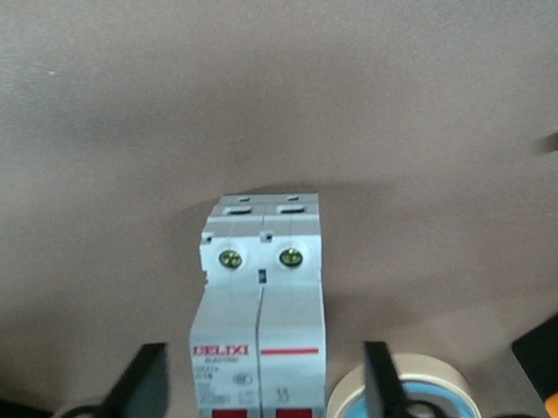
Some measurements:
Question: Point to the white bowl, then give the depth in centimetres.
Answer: No white bowl in this image.

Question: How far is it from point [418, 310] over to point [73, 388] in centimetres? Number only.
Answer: 15.3

